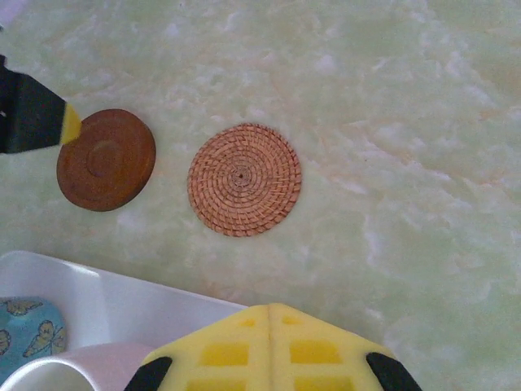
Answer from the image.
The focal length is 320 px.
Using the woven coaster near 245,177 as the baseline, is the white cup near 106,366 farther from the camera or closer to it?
Closer

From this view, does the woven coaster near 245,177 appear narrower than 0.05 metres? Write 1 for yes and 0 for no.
0

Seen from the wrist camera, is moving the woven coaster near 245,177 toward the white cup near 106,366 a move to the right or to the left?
Left

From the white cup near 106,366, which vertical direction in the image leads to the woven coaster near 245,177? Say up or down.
Up

